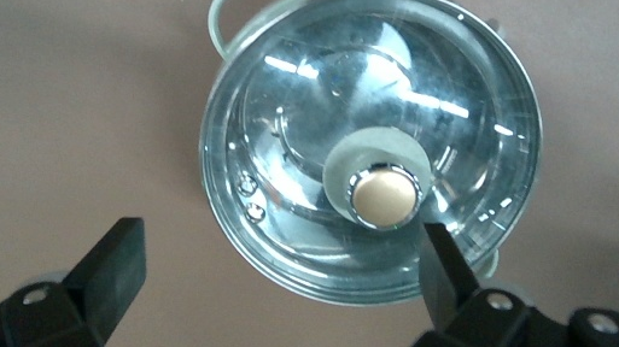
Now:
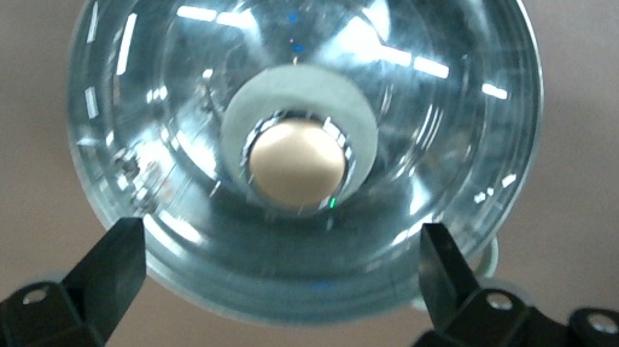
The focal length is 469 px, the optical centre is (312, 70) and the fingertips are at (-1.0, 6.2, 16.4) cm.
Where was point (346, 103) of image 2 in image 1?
[412, 154]
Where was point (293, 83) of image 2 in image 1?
[376, 140]
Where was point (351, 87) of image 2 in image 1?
[414, 143]
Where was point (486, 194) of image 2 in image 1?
[488, 214]
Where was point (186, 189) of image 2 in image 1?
[274, 202]
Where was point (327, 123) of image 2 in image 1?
[401, 170]
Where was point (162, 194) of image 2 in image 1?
[261, 206]
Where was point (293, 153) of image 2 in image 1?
[383, 192]
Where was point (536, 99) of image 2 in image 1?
[537, 138]
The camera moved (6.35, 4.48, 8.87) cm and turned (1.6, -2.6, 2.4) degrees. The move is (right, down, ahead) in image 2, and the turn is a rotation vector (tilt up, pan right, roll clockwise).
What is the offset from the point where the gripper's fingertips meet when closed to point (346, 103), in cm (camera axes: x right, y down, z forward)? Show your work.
Match in image 1: (412, 154)
Lens distortion: small
With the camera's turn undone = (412, 154) rotated by (-1.6, 2.6, -2.4) degrees = (439, 164)
Parallax in x = 439 - 346 = 93 px
Pixels from centre = 439 - 312 = 127 px
Depth = (focal length * move right - pixels from centre * move ahead) / parallax = (469 * 6.35 - 127 * 8.87) / 93 = (2978.15 - 1126.49) / 93 = 1851.66 / 93 = 19.9 cm
Right of the camera = (x - centre x) * depth / focal length = (346 - 312) * 19.9 / 469 = 1.4 cm
Down from the camera = (y - centre y) * depth / focal length = (103 - 70) * 19.9 / 469 = 1.4 cm
From the fingertips = (right, down, depth) - fingertips = (1.4, 1.4, 19.9) - (-1.0, 6.2, 16.4) = (2.4, -4.8, 3.5) cm
Between the fingers? no
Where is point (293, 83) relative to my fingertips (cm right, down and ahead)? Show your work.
Match in image 1: (376, 140)
Lens distortion: small
With the camera's turn undone = (376, 140) rotated by (-1.6, 2.6, -2.4) degrees = (401, 151)
Parallax in x = 401 - 293 = 108 px
Pixels from centre = 401 - 312 = 89 px
Depth = (focal length * move right - pixels from centre * move ahead) / parallax = (469 * 6.35 - 89 * 8.87) / 108 = (2978.15 - 789.43) / 108 = 2188.72 / 108 = 20.3 cm
Right of the camera = (x - centre x) * depth / focal length = (293 - 312) * 20.3 / 469 = -0.8 cm
Down from the camera = (y - centre y) * depth / focal length = (83 - 70) * 20.3 / 469 = 0.6 cm
From the fingertips = (right, down, depth) - fingertips = (-0.8, 0.6, 20.3) - (-1.0, 6.2, 16.4) = (0.2, -5.6, 3.9) cm
Between the fingers? no
